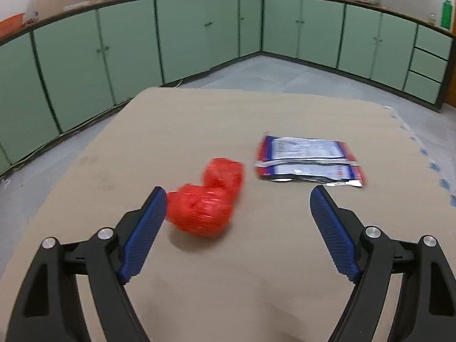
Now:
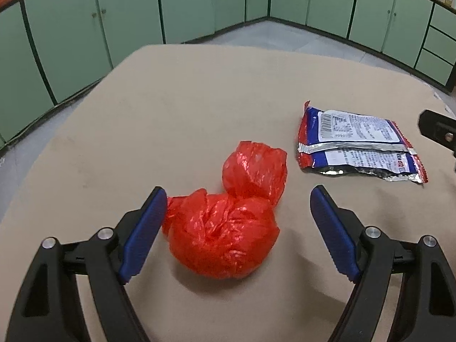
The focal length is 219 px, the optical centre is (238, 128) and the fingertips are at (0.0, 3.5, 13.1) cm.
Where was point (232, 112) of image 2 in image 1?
[213, 140]
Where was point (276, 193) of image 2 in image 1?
[233, 187]
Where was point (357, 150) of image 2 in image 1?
[301, 164]
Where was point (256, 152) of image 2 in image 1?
[221, 163]
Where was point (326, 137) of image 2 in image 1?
[279, 156]
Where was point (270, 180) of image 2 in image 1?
[230, 180]
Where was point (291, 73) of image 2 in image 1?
[261, 110]
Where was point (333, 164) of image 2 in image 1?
[281, 174]
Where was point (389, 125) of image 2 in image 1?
[337, 145]
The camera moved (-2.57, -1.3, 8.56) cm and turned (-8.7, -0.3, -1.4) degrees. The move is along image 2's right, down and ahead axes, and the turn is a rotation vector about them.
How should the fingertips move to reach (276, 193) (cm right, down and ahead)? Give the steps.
In image 1: (233, 187)
Lens distortion: small
Corrected for the turn = (233, 187) rotated by (8.7, 0.3, 1.4) degrees = (233, 152)
Parallax in x = 233 − 276 = -43 px
Pixels from centre = 233 − 238 = -5 px
Depth = (focal length × move right − pixels from centre × move ahead) ÷ parallax = (219 × (-2.57) − (-5) × 8.56) ÷ (-43) = (-562.83 − (-42.8)) ÷ (-43) = -520.03 ÷ (-43) = 12.1 cm
Right of the camera = (x − centre x) × depth ÷ focal length = (276 − 238) × 12.1 ÷ 219 = 2.1 cm
Down from the camera = (y − centre y) × depth ÷ focal length = (193 − 128) × 12.1 ÷ 219 = 3.6 cm
From the fingertips = (right, down, depth) − fingertips = (2.1, 3.6, 12.1) − (0.0, 3.5, 13.1) = (2.1, 0.1, -1.0) cm
Is that point where the fingertips would close? maybe
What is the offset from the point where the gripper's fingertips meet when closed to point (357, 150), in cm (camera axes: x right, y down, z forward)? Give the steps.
In image 1: (301, 164)
Lens distortion: too large to triangulate
Depth by eye ≈ 16.8 cm
Right of the camera ≈ 10.2 cm
Down from the camera ≈ 1.9 cm
From the fingertips = (right, down, depth) − fingertips = (10.2, 1.9, 16.8) − (0.0, 3.5, 13.1) = (10.2, -1.6, 3.7) cm
Is that point where the fingertips would close? no
